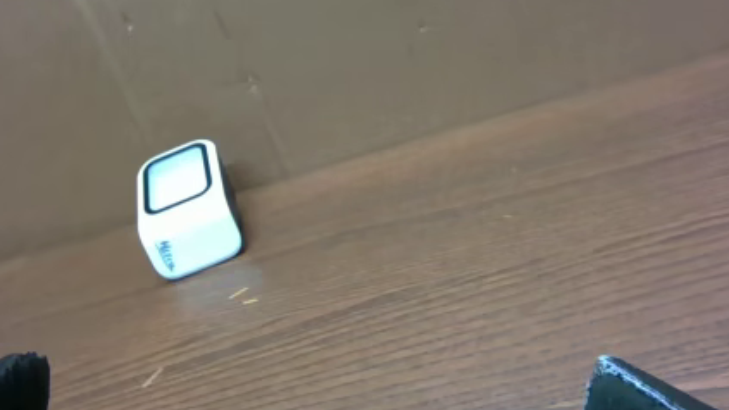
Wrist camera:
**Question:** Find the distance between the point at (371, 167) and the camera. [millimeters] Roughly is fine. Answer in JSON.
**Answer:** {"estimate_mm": 612}

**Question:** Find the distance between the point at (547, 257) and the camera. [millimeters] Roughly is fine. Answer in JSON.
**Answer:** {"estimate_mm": 396}

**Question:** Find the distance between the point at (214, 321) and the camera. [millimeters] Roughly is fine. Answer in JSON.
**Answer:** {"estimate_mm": 455}

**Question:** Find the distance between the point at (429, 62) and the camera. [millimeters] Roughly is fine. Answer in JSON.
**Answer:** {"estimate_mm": 599}

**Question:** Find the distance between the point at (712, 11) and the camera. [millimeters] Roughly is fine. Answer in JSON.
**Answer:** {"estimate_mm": 565}

